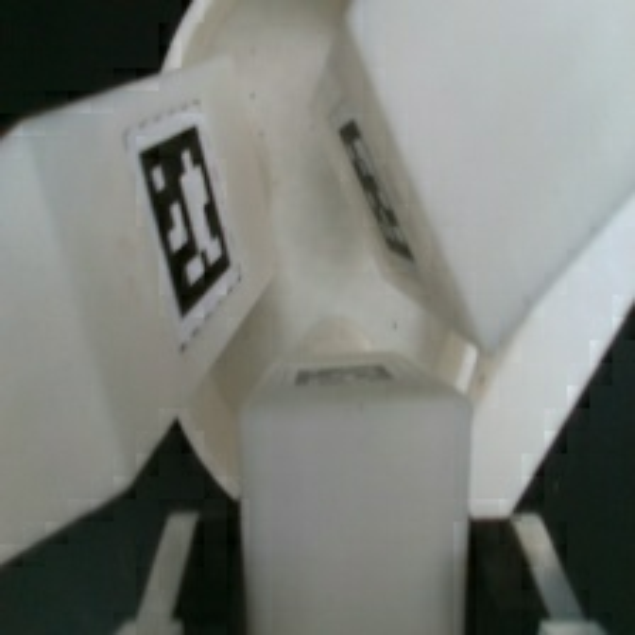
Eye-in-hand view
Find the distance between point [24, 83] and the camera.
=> About 0.163 m
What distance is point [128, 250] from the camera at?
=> About 0.089 m
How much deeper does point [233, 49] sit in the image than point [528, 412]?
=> About 0.020 m
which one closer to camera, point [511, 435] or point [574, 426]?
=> Point [511, 435]
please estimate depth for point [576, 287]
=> About 0.120 m
